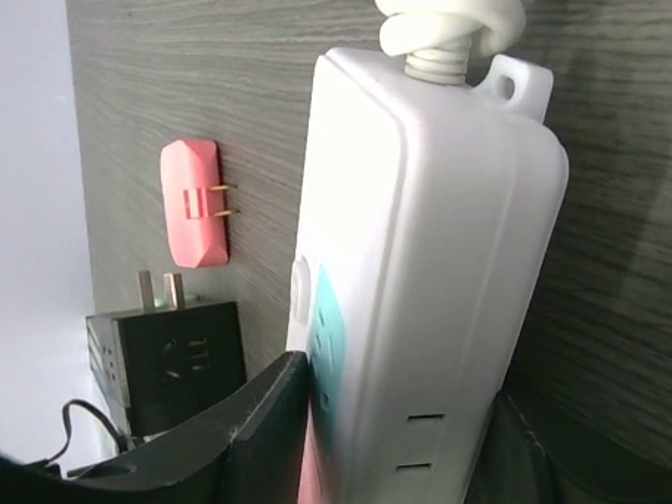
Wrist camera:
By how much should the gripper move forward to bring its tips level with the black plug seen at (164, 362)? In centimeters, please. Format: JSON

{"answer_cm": 7.2}

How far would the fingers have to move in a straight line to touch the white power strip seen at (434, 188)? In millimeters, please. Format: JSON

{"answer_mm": 67}

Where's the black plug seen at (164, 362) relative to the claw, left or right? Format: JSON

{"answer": "left"}

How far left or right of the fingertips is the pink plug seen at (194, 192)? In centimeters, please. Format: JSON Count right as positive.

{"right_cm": -10.2}

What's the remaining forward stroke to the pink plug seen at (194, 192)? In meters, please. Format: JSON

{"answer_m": 0.139}

